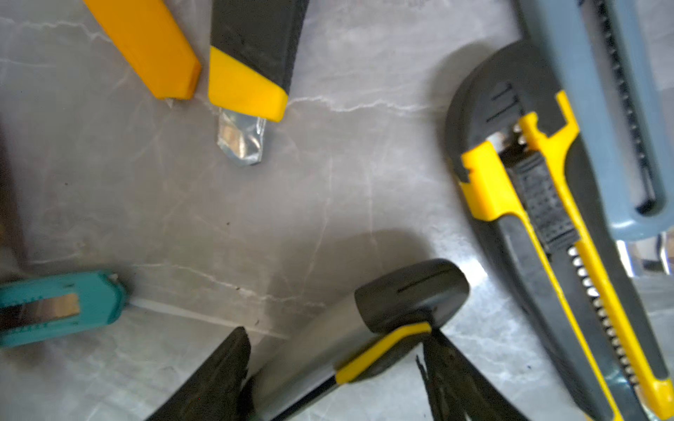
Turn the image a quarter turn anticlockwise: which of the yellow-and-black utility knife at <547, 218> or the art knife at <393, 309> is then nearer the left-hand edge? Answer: the yellow-and-black utility knife
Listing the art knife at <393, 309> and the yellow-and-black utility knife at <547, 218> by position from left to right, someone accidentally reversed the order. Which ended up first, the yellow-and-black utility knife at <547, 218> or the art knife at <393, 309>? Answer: the yellow-and-black utility knife
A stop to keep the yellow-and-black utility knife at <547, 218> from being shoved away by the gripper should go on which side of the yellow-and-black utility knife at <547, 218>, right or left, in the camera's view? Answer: right
